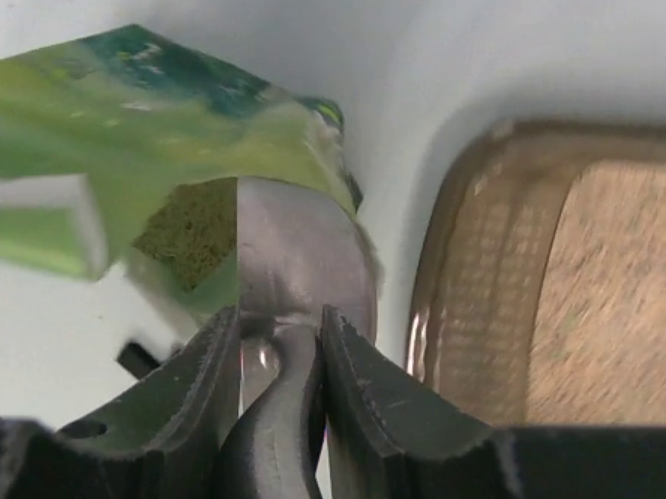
Distance of point (279,493) from camera < 3.4 centimetres? Answer: no
i need the depth for point (353,240)
A rough figure will do. Say it as you would aloud. Answer: eighteen centimetres
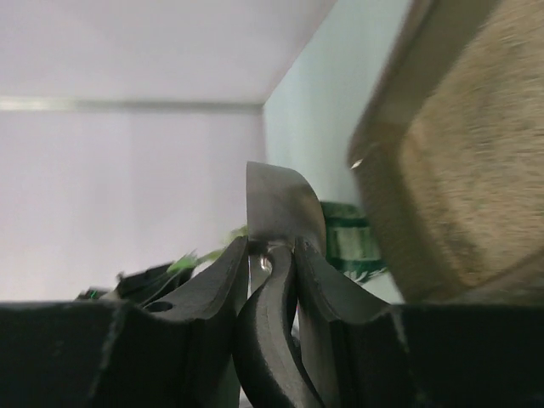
Distance of point (188,169) from camera < 200 centimetres? Answer: yes
i need the depth for point (183,315)
A rough figure will do. Say it as you would aloud. Answer: seven centimetres
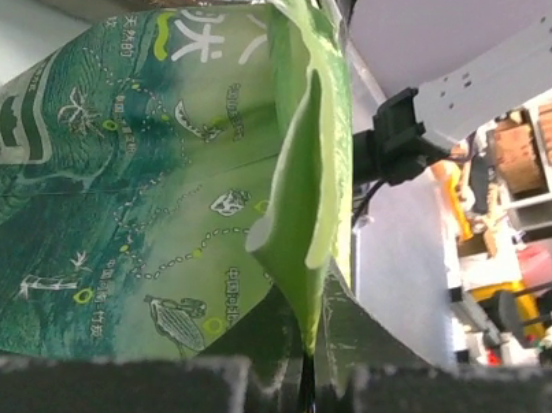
Distance of point (434,350) from camera < 170 centimetres? Answer: yes
i need the depth for point (402,233)
A rough figure will do. Say it as you would aloud. Answer: eighty centimetres
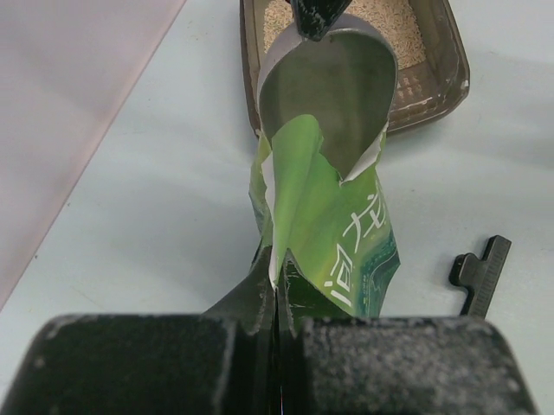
Distance of point (272,268) from camera < 20 centimetres? Answer: yes
i need the depth for point (270,271)
A rough figure will do. Say it as you would aloud. Answer: twelve centimetres
